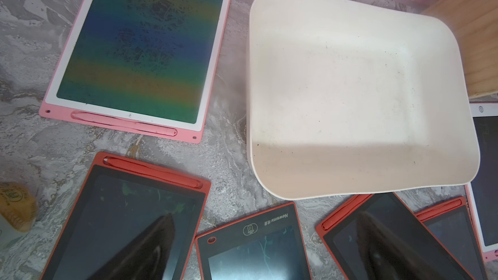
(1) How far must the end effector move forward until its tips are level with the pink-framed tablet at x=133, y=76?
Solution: 19.2 centimetres
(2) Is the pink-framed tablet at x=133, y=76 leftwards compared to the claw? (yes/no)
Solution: Yes
